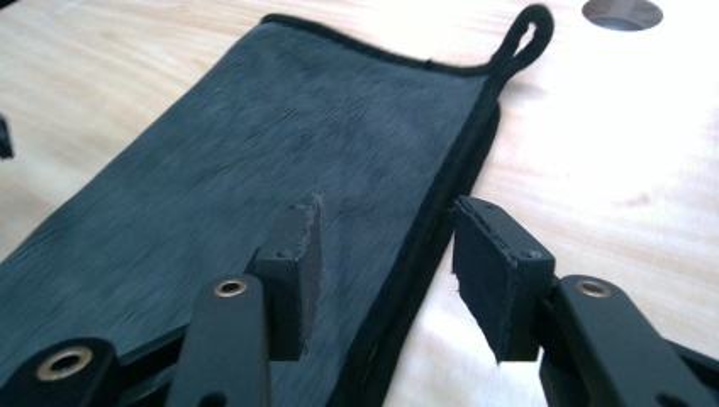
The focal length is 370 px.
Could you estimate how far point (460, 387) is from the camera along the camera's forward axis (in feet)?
0.451

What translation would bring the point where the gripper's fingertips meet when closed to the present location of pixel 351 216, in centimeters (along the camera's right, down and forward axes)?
(-1.2, 0.0, 6.4)

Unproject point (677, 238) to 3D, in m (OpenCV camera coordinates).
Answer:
(0.140, 0.015, 0.160)

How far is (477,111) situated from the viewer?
0.683ft

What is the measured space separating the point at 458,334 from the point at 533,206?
0.074 meters

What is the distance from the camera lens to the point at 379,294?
0.510 ft

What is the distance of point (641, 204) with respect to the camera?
172mm

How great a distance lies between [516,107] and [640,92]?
71 mm

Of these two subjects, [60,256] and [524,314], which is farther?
[60,256]

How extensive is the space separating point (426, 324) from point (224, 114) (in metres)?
0.168

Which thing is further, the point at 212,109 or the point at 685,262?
the point at 212,109

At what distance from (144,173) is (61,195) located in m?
0.060

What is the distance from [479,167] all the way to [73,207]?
0.720ft

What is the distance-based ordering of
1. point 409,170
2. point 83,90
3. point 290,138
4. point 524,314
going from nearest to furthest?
point 524,314 → point 409,170 → point 290,138 → point 83,90

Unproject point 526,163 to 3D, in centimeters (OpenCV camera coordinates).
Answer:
(8.8, -2.1, 19.3)

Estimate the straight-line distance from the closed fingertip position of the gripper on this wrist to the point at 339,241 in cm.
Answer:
6.2

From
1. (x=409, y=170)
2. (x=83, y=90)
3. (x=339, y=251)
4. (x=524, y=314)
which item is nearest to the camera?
(x=524, y=314)

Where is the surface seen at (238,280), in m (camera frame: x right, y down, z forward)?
(-0.023, 0.015, 0.070)

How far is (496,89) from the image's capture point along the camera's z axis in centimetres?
21.8

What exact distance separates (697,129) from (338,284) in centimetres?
20.3

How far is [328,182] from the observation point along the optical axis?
19.1 centimetres

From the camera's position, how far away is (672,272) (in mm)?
152

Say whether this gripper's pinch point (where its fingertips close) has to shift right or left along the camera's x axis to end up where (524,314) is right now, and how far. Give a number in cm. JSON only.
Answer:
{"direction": "right", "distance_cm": 2.3}

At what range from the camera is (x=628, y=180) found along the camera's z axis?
0.180 metres

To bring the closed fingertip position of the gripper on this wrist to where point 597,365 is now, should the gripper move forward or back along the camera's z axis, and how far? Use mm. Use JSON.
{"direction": "back", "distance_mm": 61}

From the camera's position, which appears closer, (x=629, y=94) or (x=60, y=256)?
(x=60, y=256)

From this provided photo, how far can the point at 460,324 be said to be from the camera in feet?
0.493
